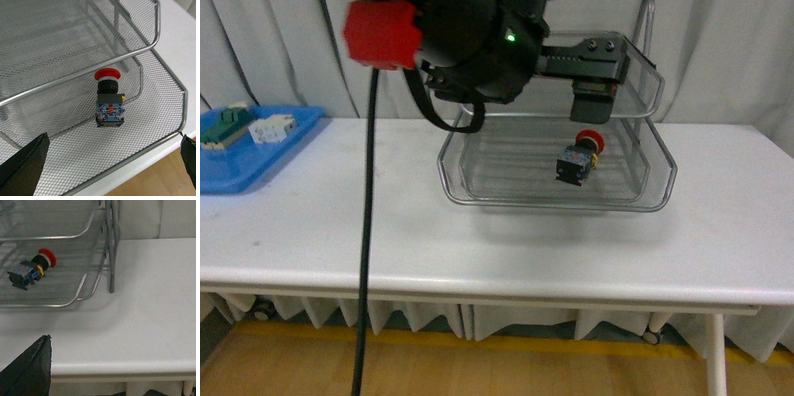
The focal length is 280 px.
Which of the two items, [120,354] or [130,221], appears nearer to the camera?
[120,354]

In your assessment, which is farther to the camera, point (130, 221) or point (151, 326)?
point (130, 221)

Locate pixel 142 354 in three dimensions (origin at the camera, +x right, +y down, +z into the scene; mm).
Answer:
(71, 90, 449)

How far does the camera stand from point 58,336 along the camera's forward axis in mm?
507

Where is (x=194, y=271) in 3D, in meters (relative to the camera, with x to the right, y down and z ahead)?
(0.226, -0.062, 0.628)

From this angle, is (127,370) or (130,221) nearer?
(127,370)

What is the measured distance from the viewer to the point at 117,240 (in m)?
0.76

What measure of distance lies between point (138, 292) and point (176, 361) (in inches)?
7.71

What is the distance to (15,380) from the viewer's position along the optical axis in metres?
0.08

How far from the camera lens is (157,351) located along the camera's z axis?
0.45 meters

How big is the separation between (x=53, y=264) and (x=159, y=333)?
223mm

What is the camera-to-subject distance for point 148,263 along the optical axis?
67.7cm

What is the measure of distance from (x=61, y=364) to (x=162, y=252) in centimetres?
41.5

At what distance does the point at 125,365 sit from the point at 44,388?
0.35 meters

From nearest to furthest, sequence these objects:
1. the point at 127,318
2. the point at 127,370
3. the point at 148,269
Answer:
1. the point at 127,370
2. the point at 127,318
3. the point at 148,269

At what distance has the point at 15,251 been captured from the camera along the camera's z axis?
2.066ft

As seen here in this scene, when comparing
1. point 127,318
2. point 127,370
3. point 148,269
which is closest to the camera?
point 127,370

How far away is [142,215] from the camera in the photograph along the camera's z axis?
74.1 centimetres

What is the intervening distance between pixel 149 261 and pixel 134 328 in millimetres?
247

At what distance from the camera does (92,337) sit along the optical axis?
49.4 centimetres

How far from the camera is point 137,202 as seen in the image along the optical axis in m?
0.72

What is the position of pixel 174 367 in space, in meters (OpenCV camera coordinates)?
(0.116, 0.105, 0.422)

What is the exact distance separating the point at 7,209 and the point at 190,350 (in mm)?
563
